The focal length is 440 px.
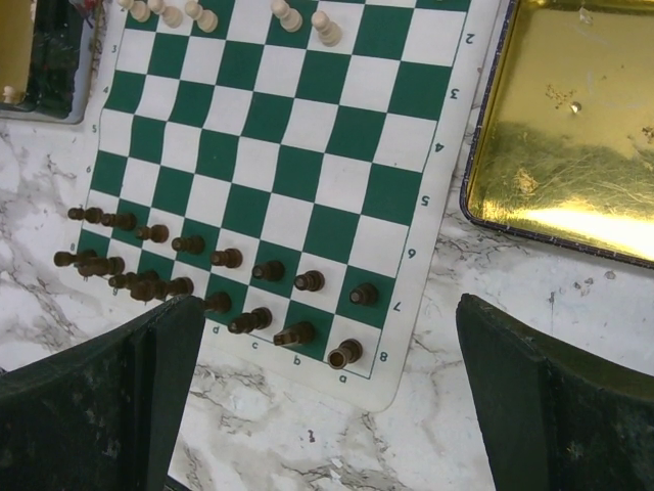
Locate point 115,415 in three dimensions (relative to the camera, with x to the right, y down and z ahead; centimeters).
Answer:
(-4.5, 3.7, 9.6)

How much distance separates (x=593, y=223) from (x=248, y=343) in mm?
255

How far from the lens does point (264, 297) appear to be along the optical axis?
1.130ft

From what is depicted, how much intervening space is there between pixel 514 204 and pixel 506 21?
110mm

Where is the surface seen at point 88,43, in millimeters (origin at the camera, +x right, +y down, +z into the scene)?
(-217, -184, 409)

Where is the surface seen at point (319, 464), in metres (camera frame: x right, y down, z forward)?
(-0.006, 0.163, 0.327)

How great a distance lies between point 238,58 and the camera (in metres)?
0.357

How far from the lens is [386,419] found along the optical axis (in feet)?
1.012

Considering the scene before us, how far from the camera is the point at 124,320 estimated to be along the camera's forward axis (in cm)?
39.7

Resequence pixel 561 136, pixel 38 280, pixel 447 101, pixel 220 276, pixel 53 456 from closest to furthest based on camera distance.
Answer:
pixel 53 456 < pixel 561 136 < pixel 447 101 < pixel 220 276 < pixel 38 280

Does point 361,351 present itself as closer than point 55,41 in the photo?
Yes

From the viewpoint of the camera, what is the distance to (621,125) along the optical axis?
0.834ft

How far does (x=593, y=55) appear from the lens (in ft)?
0.853

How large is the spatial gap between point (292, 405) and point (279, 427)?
21 mm

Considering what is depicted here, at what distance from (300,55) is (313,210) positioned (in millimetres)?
118

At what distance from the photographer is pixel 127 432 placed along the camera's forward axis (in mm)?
101

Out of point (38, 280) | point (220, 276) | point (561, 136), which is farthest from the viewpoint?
point (38, 280)

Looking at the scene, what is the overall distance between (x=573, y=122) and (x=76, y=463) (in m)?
0.291

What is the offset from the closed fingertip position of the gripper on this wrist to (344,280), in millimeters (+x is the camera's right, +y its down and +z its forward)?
(13, 6, 171)

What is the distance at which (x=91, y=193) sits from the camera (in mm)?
413

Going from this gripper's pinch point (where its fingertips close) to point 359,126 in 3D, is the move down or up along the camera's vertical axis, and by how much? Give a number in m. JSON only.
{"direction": "up", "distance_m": 0.105}

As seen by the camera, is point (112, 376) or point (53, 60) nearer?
point (112, 376)

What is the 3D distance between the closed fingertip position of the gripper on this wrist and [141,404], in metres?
0.064

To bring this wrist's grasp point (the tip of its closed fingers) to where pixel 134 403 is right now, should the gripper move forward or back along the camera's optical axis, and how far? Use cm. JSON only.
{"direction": "back", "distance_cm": 4.6}

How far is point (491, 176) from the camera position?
28.1 centimetres

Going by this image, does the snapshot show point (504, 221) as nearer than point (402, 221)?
Yes

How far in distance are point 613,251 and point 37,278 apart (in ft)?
1.606
